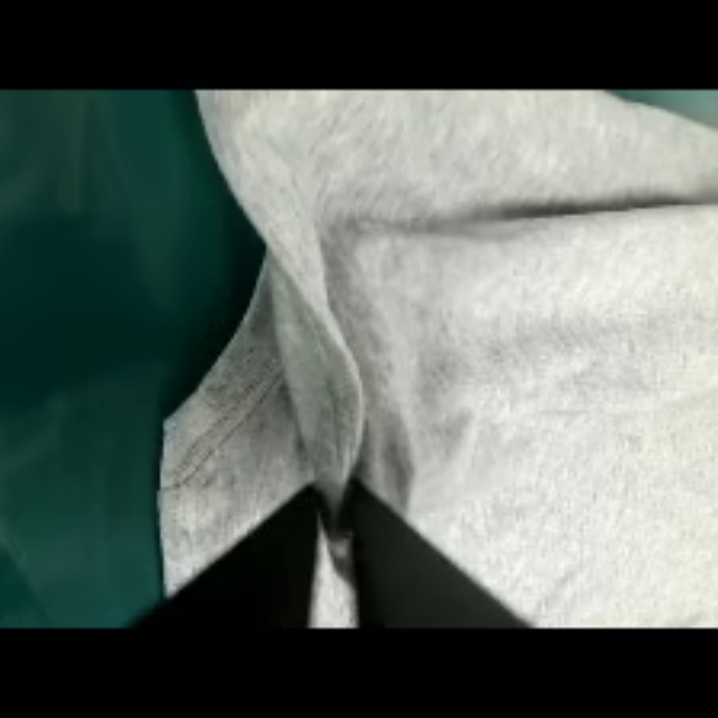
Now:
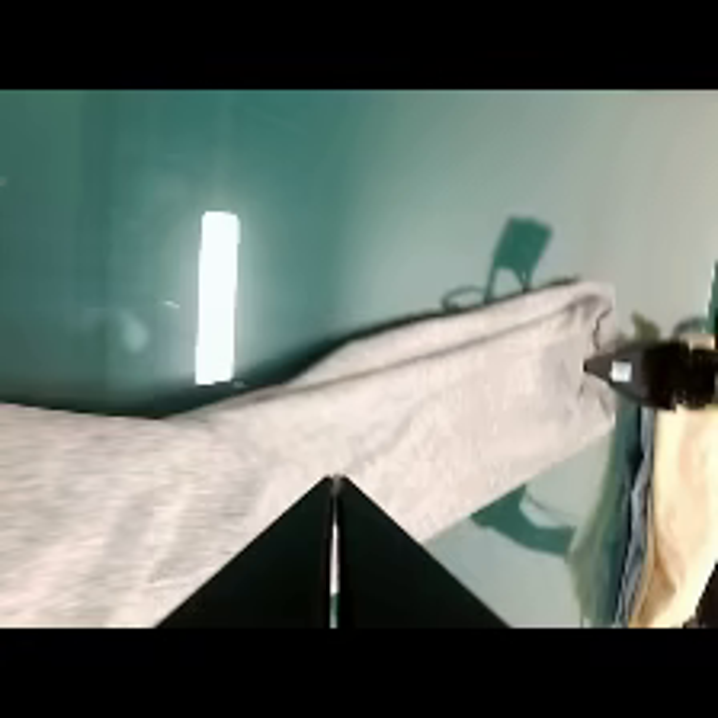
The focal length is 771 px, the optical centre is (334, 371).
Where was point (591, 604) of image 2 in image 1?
out of view
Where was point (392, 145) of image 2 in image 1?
out of view
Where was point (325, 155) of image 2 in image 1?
out of view
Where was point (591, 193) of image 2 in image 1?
out of view
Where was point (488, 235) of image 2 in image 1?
out of view
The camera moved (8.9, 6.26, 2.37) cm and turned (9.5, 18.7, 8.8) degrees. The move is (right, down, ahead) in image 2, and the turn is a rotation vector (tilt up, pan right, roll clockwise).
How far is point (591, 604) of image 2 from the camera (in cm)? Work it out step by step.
In image 1: out of view, so can't triangulate
Estimated depth ≈ 75.8 cm
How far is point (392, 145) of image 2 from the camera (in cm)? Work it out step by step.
In image 1: out of view, so can't triangulate
Estimated depth ≈ 40.1 cm
